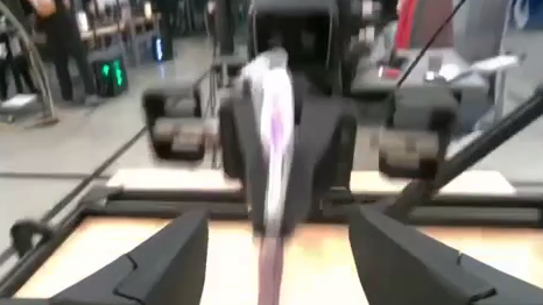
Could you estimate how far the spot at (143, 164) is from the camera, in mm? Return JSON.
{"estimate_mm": 2790}
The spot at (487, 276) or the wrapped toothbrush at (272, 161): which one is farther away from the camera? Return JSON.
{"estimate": "wrapped toothbrush at (272, 161)"}
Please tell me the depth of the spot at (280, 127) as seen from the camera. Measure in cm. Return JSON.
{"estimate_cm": 16.1}
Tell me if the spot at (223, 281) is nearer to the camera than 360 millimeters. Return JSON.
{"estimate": false}
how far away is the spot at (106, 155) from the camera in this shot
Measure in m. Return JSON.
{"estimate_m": 2.925}
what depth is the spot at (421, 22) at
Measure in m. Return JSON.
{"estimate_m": 2.165}
